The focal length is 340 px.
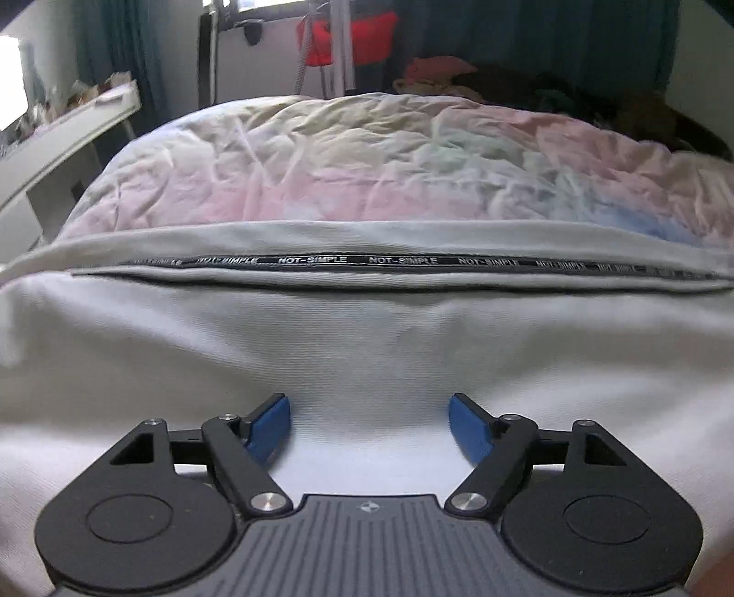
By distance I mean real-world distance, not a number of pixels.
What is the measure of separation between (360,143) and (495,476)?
39.2 centimetres

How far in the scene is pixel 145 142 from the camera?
378 mm

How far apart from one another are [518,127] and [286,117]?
344 mm

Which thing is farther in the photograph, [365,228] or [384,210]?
[384,210]

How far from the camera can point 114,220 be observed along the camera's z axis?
257mm

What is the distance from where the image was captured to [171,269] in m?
0.187

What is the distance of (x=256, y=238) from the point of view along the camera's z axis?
0.706 ft

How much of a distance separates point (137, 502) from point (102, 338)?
0.143 meters

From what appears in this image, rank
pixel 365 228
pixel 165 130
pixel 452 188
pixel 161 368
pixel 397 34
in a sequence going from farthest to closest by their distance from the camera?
pixel 397 34 > pixel 165 130 > pixel 452 188 > pixel 365 228 > pixel 161 368

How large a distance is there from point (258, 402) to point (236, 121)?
41.3cm

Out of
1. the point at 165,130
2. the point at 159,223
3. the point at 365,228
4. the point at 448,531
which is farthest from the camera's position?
the point at 165,130

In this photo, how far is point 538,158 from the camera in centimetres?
37.9

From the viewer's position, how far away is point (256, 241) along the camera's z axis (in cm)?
21.3

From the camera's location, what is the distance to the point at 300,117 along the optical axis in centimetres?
41.5

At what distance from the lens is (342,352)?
16.4 centimetres

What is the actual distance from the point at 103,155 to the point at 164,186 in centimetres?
168.0

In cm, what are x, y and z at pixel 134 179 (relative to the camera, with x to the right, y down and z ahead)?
(-28.2, -16.3, 30.4)

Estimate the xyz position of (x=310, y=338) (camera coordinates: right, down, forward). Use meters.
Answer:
(-0.031, 0.010, 0.168)

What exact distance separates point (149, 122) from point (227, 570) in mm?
1951

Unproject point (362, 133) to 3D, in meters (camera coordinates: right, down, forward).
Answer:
(-0.014, -0.234, 0.389)

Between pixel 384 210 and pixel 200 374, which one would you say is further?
pixel 384 210

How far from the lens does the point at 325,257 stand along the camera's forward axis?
0.667 feet

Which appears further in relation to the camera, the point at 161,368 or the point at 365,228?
the point at 365,228
